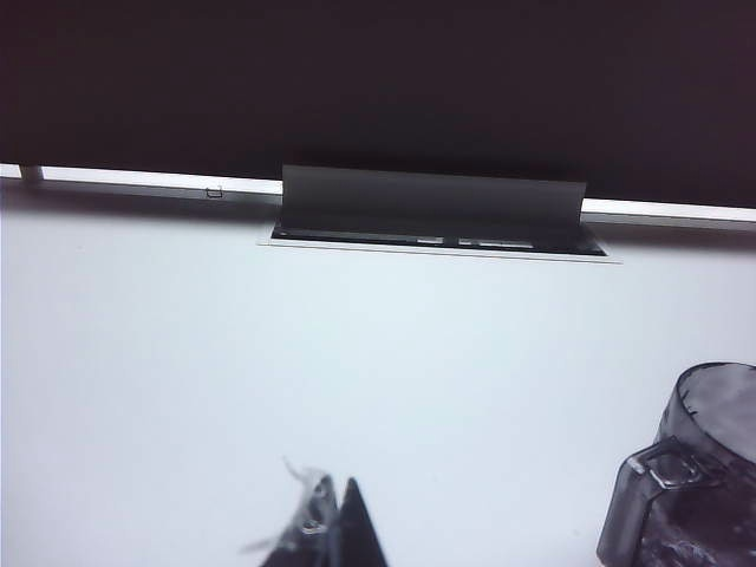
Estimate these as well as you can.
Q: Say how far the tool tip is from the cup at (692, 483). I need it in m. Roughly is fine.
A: Around 0.18 m.
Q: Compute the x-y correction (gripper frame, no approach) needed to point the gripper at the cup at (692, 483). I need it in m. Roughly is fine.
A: Right 0.13 m and down 0.09 m.
